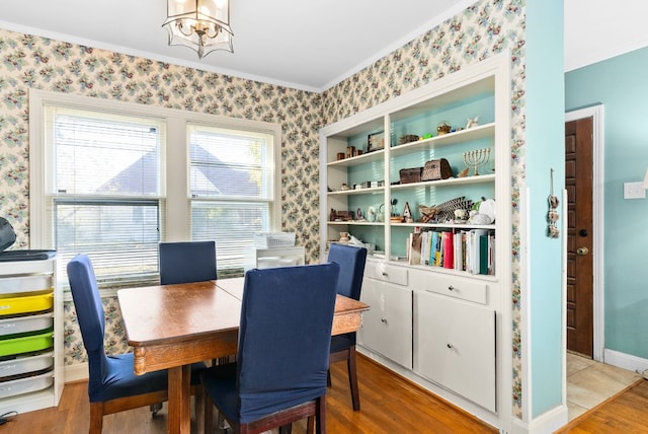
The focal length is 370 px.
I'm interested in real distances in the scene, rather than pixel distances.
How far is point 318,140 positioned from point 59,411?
3.25 metres

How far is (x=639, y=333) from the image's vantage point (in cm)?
300

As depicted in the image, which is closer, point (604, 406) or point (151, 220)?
point (604, 406)

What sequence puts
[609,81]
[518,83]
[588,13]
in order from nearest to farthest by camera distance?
[518,83] < [588,13] < [609,81]

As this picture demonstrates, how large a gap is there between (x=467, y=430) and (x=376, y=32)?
2874mm

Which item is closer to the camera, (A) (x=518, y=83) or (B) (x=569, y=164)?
(A) (x=518, y=83)

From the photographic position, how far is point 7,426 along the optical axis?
2.29 meters

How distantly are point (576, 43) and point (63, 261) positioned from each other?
15.0 ft

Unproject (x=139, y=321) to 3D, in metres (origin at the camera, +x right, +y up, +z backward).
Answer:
(-0.90, -0.51, -1.78)

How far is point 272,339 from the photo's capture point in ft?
5.04

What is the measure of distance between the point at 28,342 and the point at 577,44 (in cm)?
468

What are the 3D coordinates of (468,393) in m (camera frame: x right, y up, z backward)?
(0.94, -1.15, -2.38)

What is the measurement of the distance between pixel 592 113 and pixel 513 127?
1668 millimetres

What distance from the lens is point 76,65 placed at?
9.80ft

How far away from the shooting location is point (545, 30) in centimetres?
223

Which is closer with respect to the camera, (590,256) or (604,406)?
(604,406)

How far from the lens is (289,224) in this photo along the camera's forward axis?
13.0 ft

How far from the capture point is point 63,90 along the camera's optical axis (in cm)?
294

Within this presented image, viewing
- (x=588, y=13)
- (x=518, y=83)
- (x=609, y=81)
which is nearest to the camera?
(x=518, y=83)

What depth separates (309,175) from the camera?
410 cm

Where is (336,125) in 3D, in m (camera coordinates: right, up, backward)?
(0.13, 0.96, -3.84)

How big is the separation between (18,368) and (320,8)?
3144mm

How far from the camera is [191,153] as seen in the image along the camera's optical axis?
349cm
